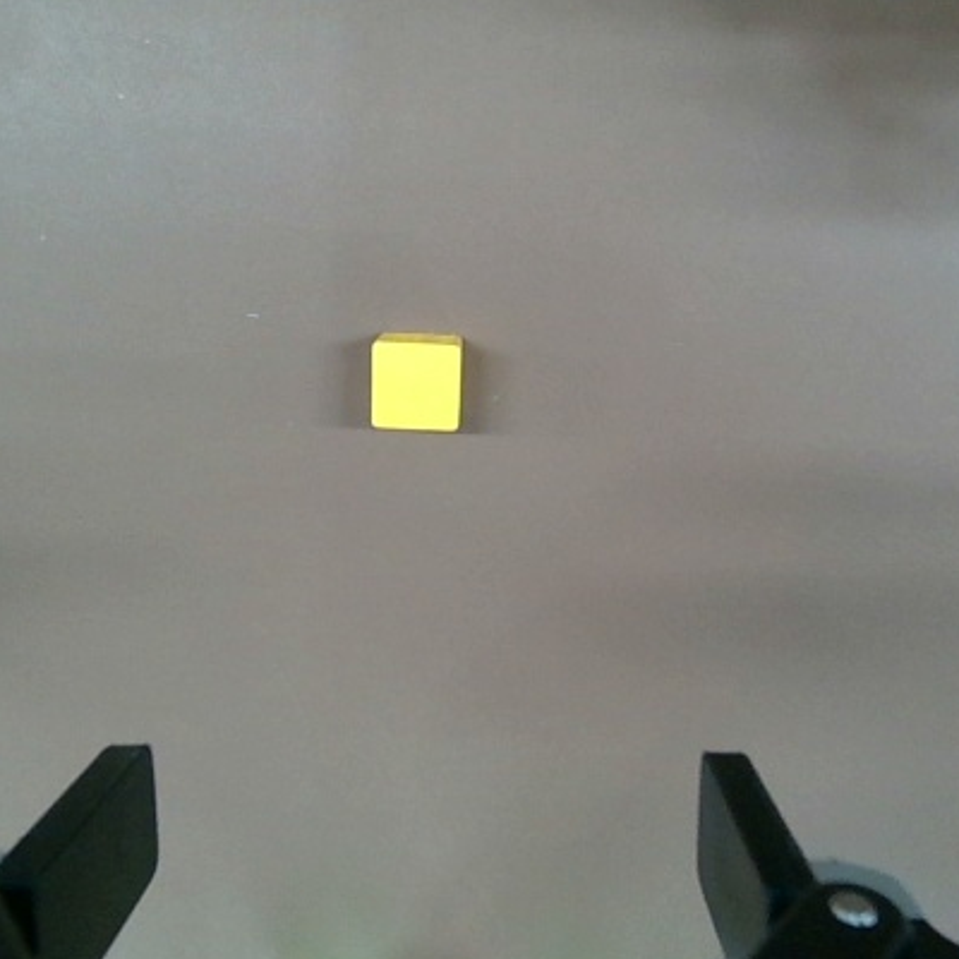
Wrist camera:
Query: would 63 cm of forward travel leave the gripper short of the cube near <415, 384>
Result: No
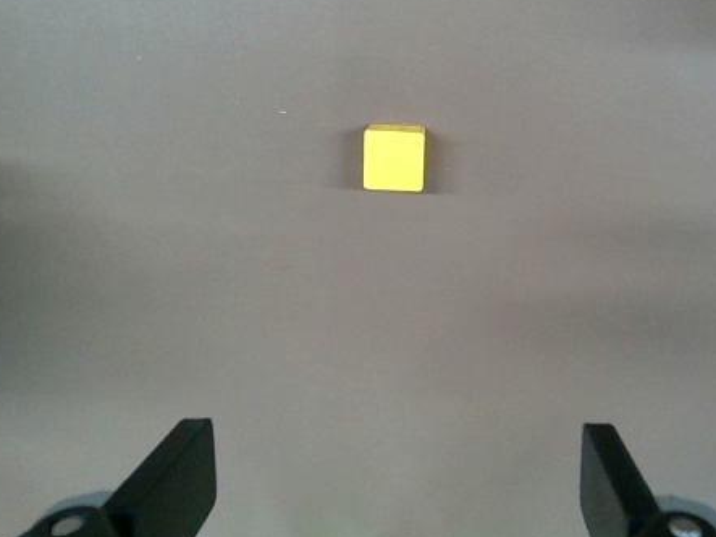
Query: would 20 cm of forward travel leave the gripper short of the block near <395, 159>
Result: Yes
